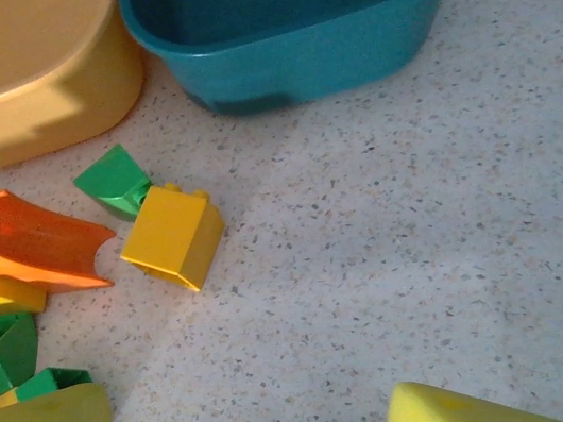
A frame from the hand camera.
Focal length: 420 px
**Question:** Suppose another picture is butted against this photo's left edge. Is the orange arch nearer that shared border than the opposite edge?
**Answer:** yes

**Question:** Should the operator aim the camera further right or left to push the orange arch out of the frame sooner?
**Answer:** right

**Question:** If the green brick at (116, 182) switched sides relative to the gripper, would it end up on the camera's left?
**Answer:** no

